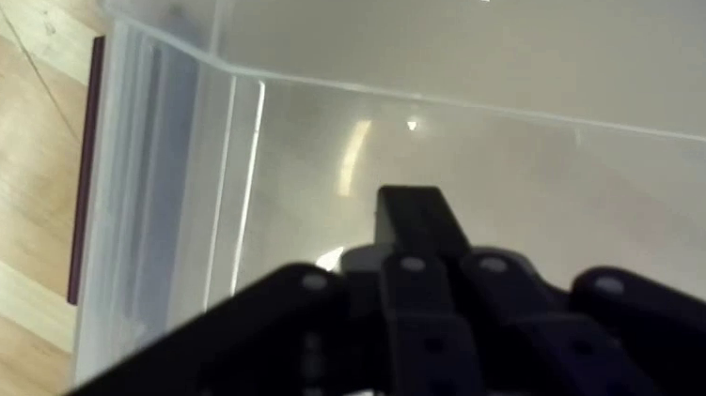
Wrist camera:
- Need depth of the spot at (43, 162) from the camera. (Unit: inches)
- It's roughly 14 inches from the lens.
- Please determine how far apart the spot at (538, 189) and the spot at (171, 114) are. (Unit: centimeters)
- Looks like 23 centimeters.
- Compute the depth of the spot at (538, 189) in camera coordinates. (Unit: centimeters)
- The spot at (538, 189) sits about 37 centimeters away.
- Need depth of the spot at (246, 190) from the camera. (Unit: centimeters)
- Maybe 35 centimeters.
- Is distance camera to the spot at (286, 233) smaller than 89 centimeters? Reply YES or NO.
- YES
